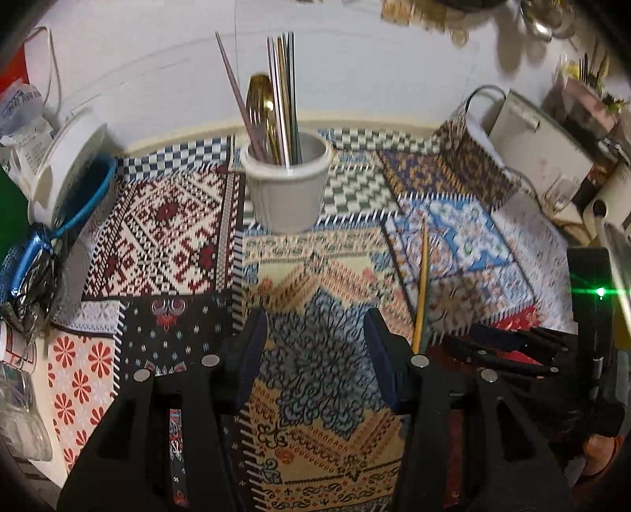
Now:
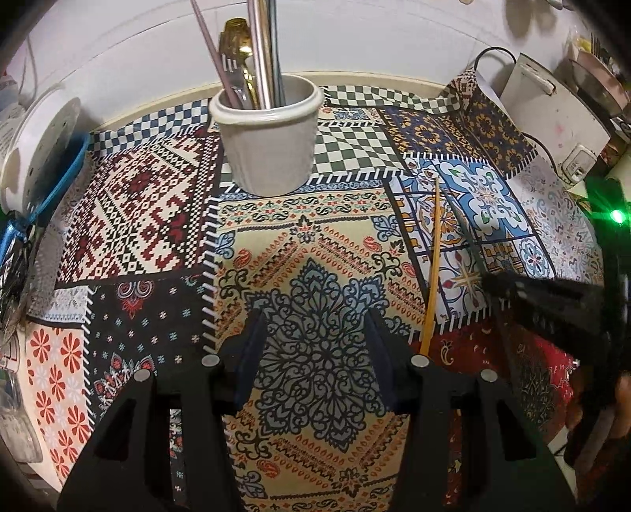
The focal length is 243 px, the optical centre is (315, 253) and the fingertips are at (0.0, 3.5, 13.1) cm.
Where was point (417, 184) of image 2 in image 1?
[408, 224]
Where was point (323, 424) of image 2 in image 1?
[330, 417]
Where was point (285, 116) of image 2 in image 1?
[303, 174]
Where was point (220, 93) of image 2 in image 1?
[247, 146]
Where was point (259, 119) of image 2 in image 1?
[281, 175]
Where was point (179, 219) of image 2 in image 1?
[207, 249]
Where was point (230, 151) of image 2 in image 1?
[256, 199]
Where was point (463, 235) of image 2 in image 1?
[447, 266]
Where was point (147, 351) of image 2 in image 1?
[181, 359]
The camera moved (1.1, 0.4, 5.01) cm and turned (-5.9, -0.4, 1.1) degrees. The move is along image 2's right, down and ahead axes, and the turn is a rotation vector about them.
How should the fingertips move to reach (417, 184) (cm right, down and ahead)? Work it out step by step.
In image 1: (408, 224)
Lens distortion: too large to triangulate
Depth by eye ≈ 23.8 cm
Right of the camera ≈ 10.9 cm
Down from the camera ≈ -7.5 cm
From the fingertips = (right, down, depth) - fingertips = (10.9, -7.5, 23.8) - (0.0, 3.5, 13.1) = (10.9, -11.0, 10.7) cm
Between the fingers? no
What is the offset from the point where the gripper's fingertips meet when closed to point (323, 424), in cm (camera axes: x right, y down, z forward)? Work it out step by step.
In image 1: (330, 417)
Lens distortion: large, but it mostly cancels out here
Corrected for the turn = (330, 417) rotated by (5.9, 0.4, -1.1) degrees = (333, 383)
Shift in y = 383 - 424 = -41 px
Pixels from centre = 383 - 253 = 130 px
Depth = (focal length · move down - pixels from centre · move ahead) / shift = (243 · 0.4 - 130 · 5.01) / (-41) = (97.2 - 651.3) / (-41) = -554.1 / (-41) = 13.5 cm
Right of the camera ≈ 0.6 cm
Down from the camera ≈ 11.6 cm
From the fingertips = (right, down, depth) - fingertips = (0.6, 11.6, 13.5) - (0.0, 3.5, 13.1) = (0.6, 8.1, 0.4) cm
Between the fingers? no
